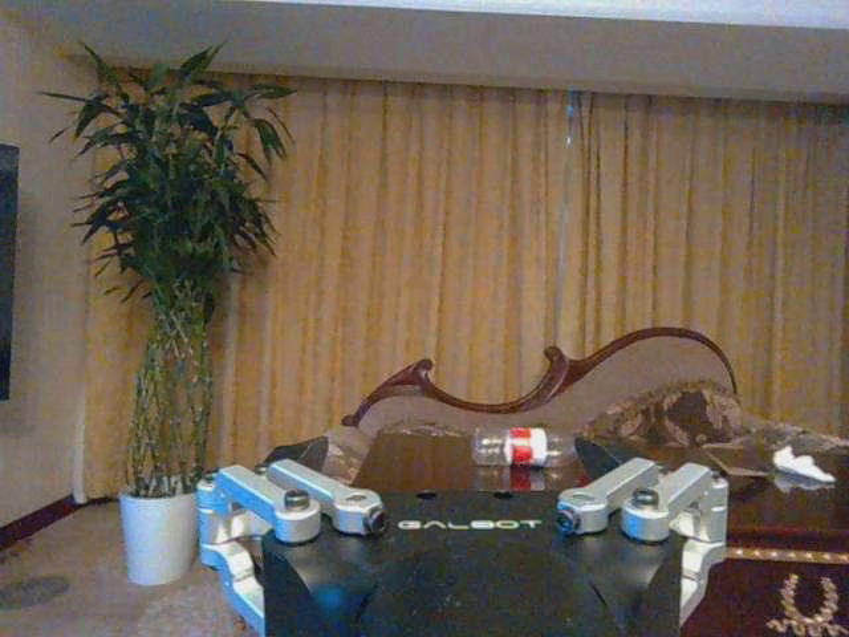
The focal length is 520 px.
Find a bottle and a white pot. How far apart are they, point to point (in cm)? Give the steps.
Bottle: at (502, 445), depth ≈ 85.3 cm
White pot: at (161, 524), depth ≈ 197.6 cm
Offset in the image plane ≈ 126.7 cm
Depth offset = 197.6 - 85.3 = 112.3 cm
Straight-line distance = √(offset in the image plane² + depth offset²) = √(126.7² + 112.3²) = 169.3 cm
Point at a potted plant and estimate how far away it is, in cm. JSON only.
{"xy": [173, 205], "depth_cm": 198.1}
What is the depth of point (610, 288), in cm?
278.2
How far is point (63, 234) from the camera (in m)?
2.549
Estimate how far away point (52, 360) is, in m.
2.517
